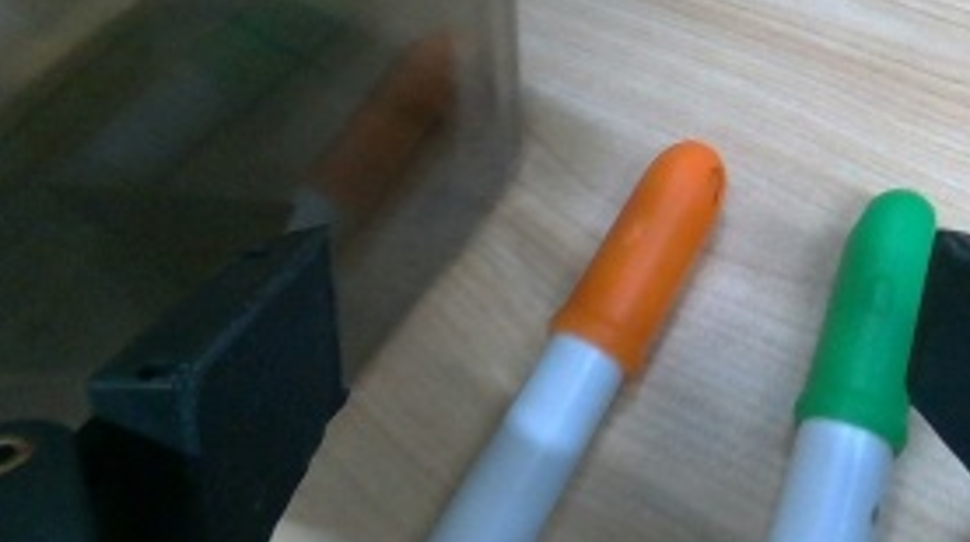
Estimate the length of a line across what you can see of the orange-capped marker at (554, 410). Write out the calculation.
Actual span ≈ 1.3 cm
Edges: (524, 393), (593, 434)
Apparent span = √((593 − 524)² + (434 − 393)²) = 80 px
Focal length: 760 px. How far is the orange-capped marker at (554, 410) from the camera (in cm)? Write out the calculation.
Depth = focal length × actual span ÷ apparent span = 760 × 1.3 ÷ 80 = 12.3 cm
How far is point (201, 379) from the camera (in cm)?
6.2
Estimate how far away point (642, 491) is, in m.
0.129
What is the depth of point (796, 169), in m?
0.157
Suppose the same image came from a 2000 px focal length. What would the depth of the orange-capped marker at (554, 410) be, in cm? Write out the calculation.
Depth = focal length × actual span ÷ apparent span = 2000 × 1.3 ÷ 80 = 32.5 cm
